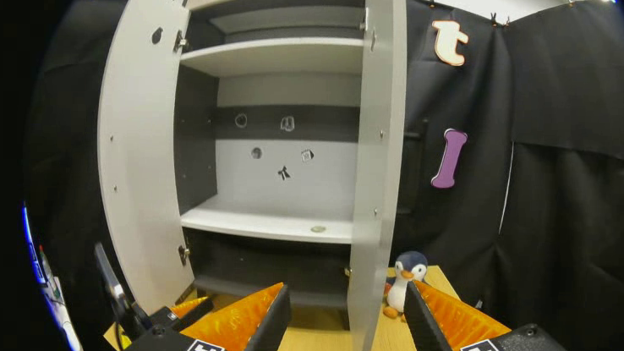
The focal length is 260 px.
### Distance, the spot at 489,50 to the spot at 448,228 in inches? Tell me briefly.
Best guess: 42.1 in.

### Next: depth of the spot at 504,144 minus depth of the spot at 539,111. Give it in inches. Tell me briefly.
Estimated 8.9 in.

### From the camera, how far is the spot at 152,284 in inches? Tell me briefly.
The depth is 18.1 in.

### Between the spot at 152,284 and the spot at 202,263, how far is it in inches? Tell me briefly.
My estimate is 9.8 in.

